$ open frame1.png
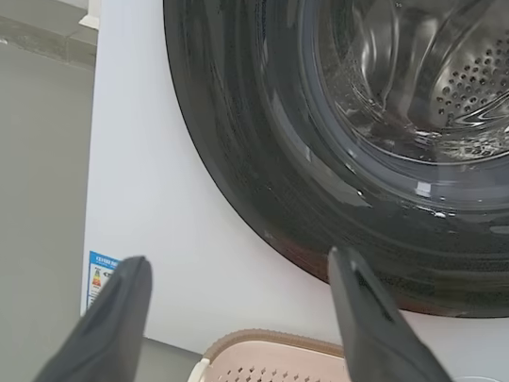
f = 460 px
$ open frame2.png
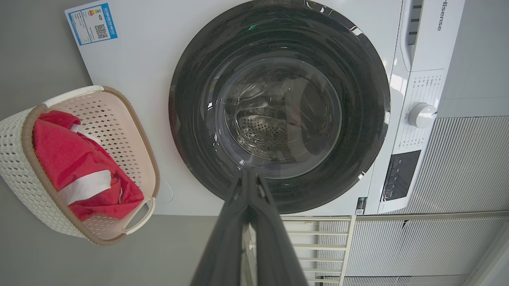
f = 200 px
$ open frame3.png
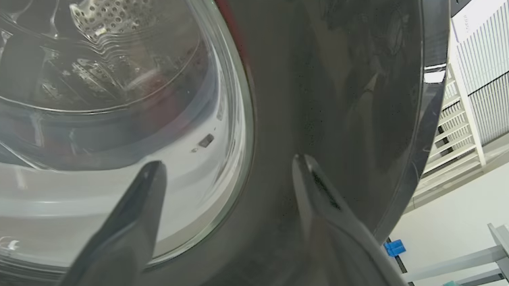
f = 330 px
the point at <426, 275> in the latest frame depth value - 129.4 cm
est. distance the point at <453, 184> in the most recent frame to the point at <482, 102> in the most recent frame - 56.3 cm
